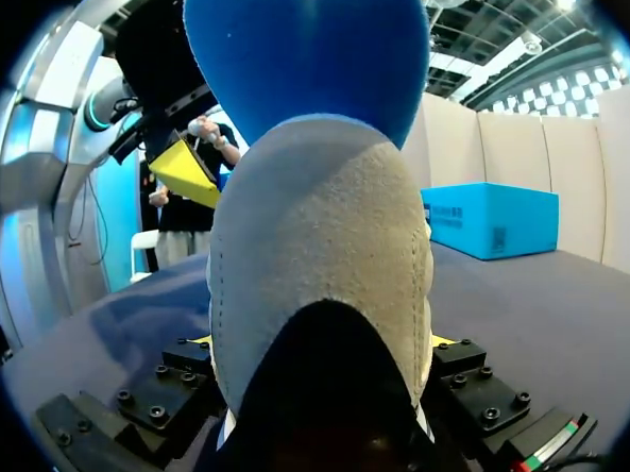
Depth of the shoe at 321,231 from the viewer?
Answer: 6.1 cm
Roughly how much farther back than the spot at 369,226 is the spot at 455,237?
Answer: 35.4 cm
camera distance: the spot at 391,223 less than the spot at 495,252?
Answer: yes
